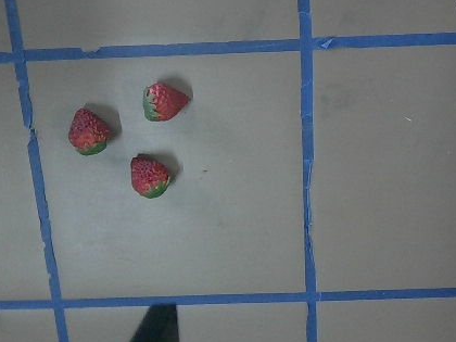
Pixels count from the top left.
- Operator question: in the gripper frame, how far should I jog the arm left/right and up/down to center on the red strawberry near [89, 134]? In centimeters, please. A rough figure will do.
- 18 cm left, 3 cm up.
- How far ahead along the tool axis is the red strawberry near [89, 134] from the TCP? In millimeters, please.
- 254 mm.
